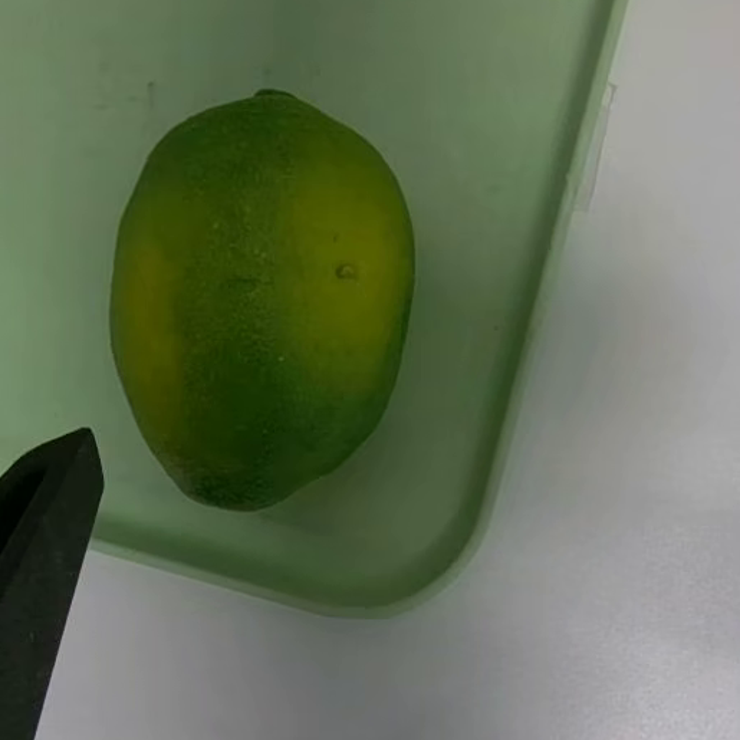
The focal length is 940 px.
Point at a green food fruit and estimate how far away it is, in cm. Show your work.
Pixel: (266, 243)
Edges: (227, 508), (290, 96)
Size in pixels = √((290 − 227)² + (508 − 96)²) = 417 px
Real size ≈ 8.2 cm
Depth = focal length × real size ÷ size in pixels = 940 × 8.2 ÷ 417 = 18.5 cm
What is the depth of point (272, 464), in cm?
18.4
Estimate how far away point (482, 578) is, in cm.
23.4
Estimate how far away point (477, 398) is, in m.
0.228
